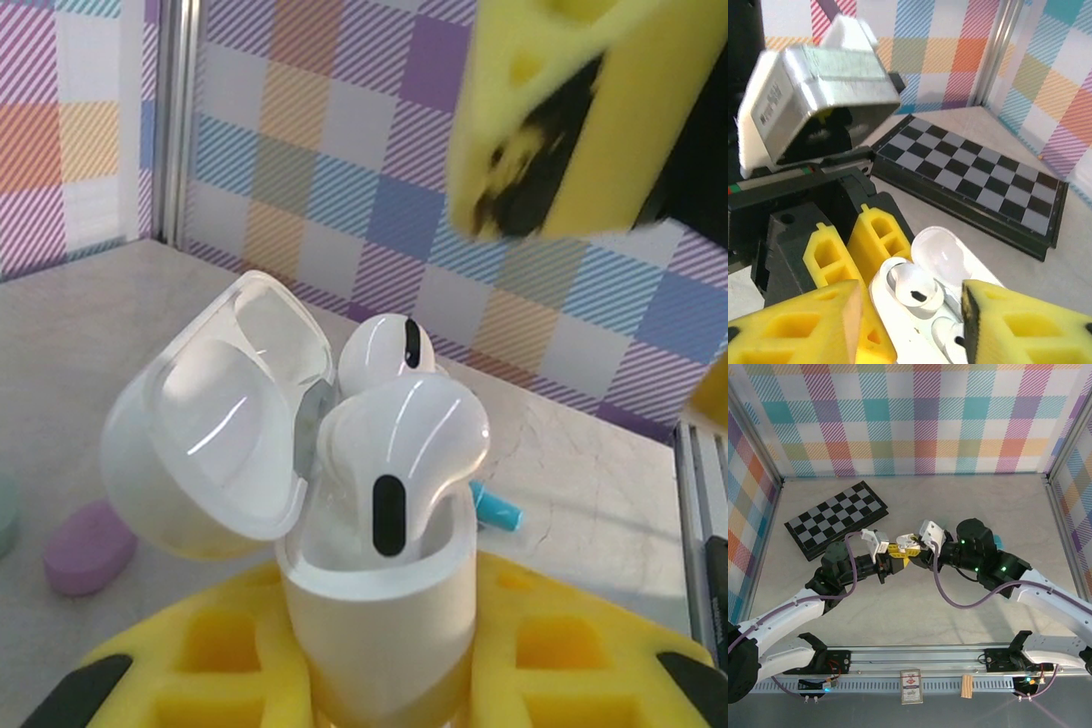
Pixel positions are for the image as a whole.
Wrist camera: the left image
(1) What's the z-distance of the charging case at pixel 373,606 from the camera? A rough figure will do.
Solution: roughly 5 centimeters
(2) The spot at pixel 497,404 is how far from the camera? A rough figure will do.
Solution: roughly 64 centimeters
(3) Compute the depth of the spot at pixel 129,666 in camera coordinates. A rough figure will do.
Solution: roughly 6 centimeters
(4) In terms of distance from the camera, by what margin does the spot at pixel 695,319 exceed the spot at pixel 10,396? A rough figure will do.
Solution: roughly 17 centimeters
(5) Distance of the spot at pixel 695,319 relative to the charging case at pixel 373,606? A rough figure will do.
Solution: roughly 71 centimeters
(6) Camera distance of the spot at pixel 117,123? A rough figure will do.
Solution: roughly 74 centimeters
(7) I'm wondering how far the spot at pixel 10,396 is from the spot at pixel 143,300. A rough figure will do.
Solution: roughly 21 centimeters
